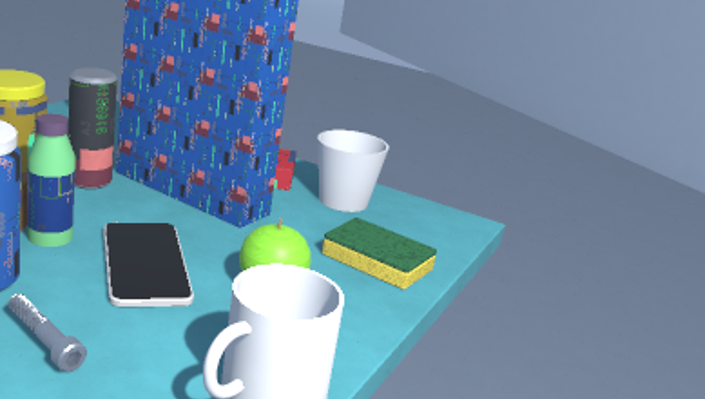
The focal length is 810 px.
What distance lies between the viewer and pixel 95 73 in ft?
2.901

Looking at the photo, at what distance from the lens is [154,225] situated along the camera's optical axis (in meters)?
0.841

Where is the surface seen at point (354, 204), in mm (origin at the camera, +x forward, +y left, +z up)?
(975, -1, -5)

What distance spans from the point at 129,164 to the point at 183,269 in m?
0.244

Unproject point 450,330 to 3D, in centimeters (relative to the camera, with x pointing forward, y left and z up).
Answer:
(243.5, -28.1, -38.2)

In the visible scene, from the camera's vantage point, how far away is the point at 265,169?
0.892 meters

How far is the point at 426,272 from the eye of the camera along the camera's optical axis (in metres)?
0.859

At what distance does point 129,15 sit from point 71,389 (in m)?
0.468

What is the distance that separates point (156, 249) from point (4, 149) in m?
0.202

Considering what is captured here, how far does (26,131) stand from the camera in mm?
827

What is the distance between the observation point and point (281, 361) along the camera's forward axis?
1.895 feet

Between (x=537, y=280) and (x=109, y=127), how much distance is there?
7.115ft

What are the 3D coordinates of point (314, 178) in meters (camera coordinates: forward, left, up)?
(1.061, 0.050, 0.028)

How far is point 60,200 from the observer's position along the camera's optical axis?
0.763m

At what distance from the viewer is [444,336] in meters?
2.402

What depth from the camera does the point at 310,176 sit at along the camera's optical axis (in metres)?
1.065
